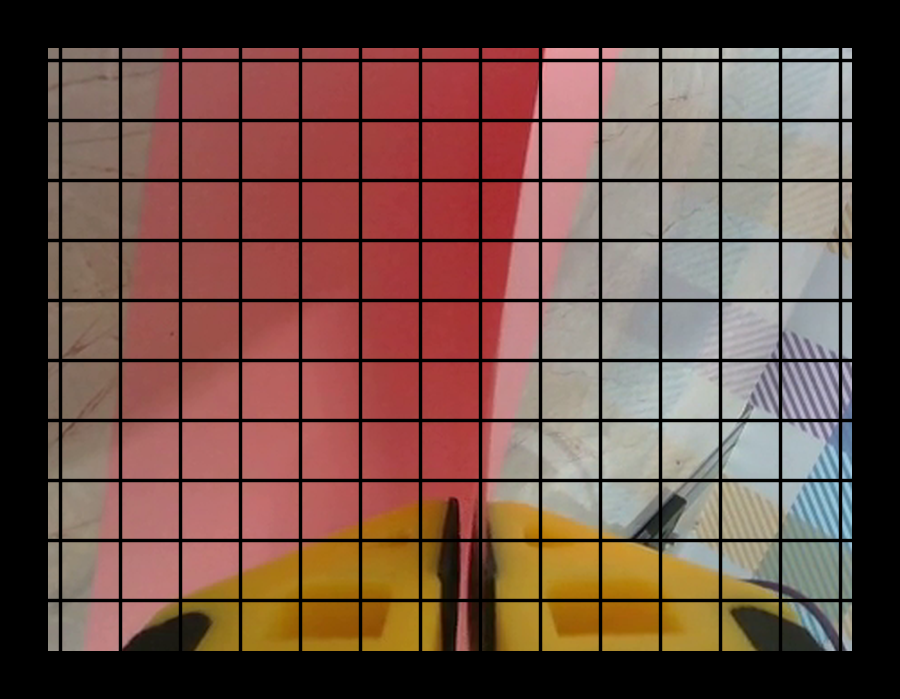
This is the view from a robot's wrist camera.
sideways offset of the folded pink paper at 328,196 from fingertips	Left by 21 millimeters
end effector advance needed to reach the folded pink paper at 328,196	32 millimeters
